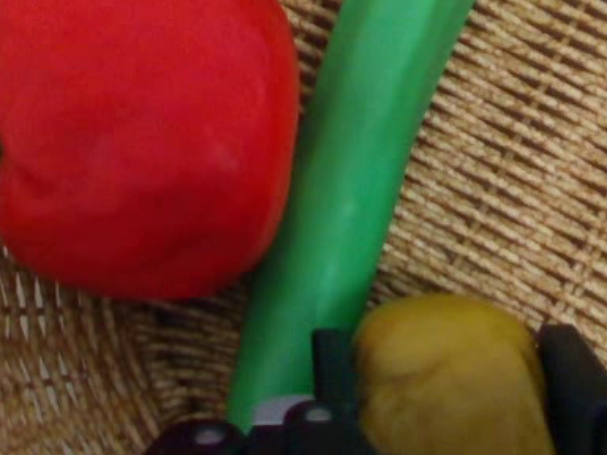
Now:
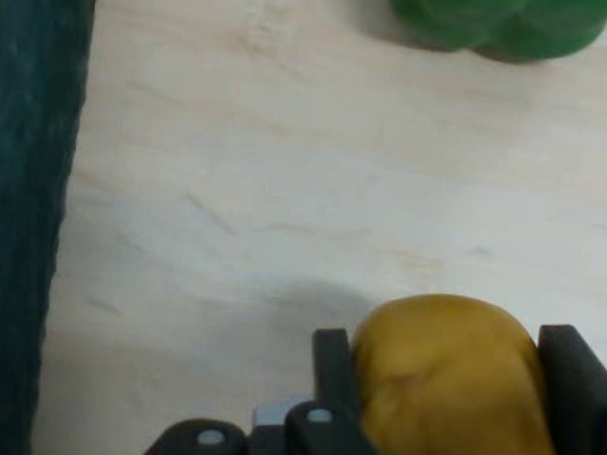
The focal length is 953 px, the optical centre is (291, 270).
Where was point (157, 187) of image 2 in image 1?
out of view
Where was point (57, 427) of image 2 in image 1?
out of view
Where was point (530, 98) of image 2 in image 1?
out of view
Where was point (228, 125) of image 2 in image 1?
out of view
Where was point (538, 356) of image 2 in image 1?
on the gripper
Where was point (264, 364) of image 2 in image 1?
out of view
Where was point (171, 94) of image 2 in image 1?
out of view
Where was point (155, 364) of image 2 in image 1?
out of view
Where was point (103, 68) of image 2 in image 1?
out of view
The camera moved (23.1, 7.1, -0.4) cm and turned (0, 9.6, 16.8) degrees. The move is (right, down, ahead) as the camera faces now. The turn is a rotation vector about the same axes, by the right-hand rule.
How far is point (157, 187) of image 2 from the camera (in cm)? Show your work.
Match in image 1: out of view, so can't triangulate
Depth ~ 25.9 cm
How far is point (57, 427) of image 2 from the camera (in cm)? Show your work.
Match in image 1: out of view, so can't triangulate
Depth ~ 24.6 cm
